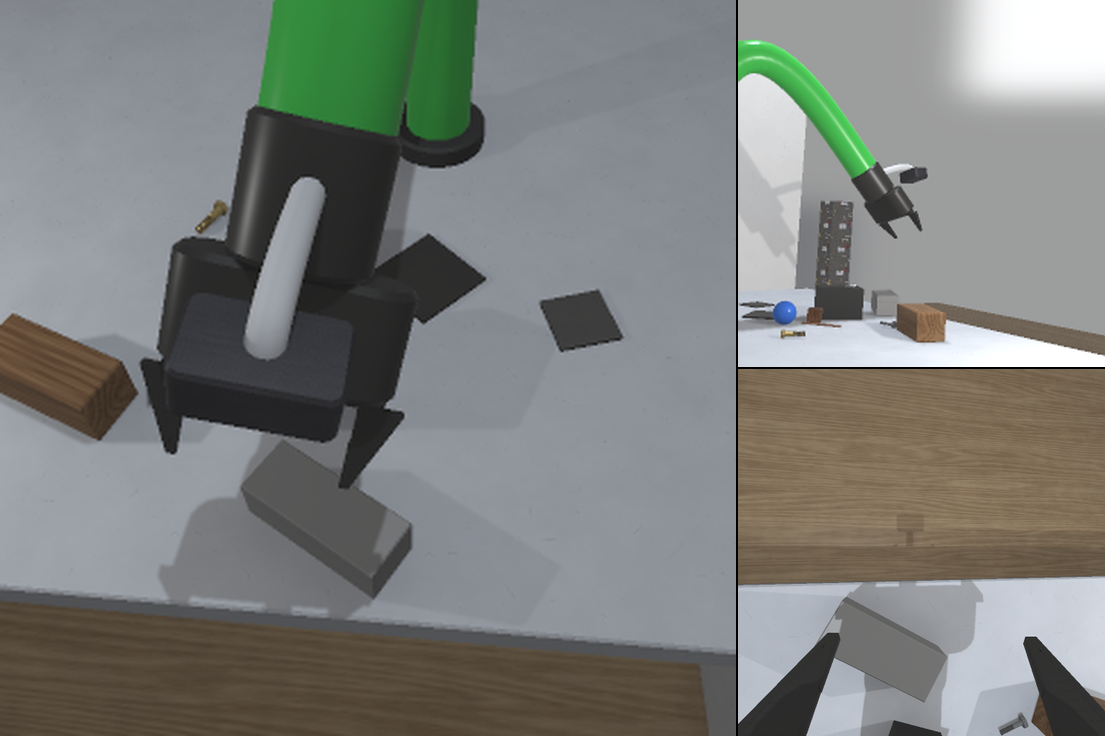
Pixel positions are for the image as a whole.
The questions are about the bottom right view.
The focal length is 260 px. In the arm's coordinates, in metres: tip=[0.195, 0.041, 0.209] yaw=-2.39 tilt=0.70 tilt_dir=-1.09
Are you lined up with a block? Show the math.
Block: at (884, 649)
Going straight down, the gripper lands at: (897, 598)
Gap right in the image: about -0.013 m
Gap up in the image: about -0.039 m
Image right, in the arm's axes = (cos(yaw), sin(yaw)) = (cos(-2.39), sin(-2.39)) = (-0.731, -0.683)
Image up, in the arm's axes = (-sin(yaw), cos(yaw)) = (0.683, -0.731)
Move = gap right * image right + gap up * image up = -0.013 * (-0.731, -0.683) + (-0.039) * (0.683, -0.731) = (-0.017, 0.037) m
Target = tip + move = (0.195, 0.041) + (-0.017, 0.037) = (0.178, 0.078) m
Distance to move = sqrt((-0.017)^2 + 0.037^2) = 0.041 m
Lined up (within 0.02 m)? 0.041 >= 0.02, so no
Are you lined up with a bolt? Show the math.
Bolt: at (1016, 725)
Going straight down, the gripper lands at: (897, 598)
Gap right in the image: about 0.128 m
Gap up in the image: about -0.132 m
Image right, in the arm's axes = (cos(yaw), sin(yaw)) = (cos(-2.39), sin(-2.39)) = (-0.731, -0.683)
Image up, in the arm's axes = (-sin(yaw), cos(yaw)) = (0.683, -0.731)
Move = gap right * image right + gap up * image up = 0.128 * (-0.731, -0.683) + (-0.132) * (0.683, -0.731) = (-0.184, 0.009) m
Target = tip + move = (0.195, 0.041) + (-0.184, 0.009) = (0.011, 0.050) m
Distance to move = sqrt((-0.184)^2 + 0.009^2) = 0.184 m
Lined up (within 0.02 m)? 0.184 >= 0.02, so no
